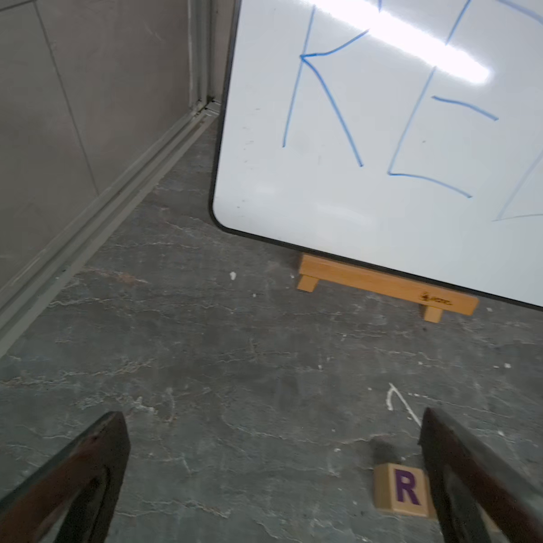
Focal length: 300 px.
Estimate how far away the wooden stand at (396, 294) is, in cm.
31.7
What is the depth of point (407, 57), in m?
0.244
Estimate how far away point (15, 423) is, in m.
0.242
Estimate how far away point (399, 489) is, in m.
0.236
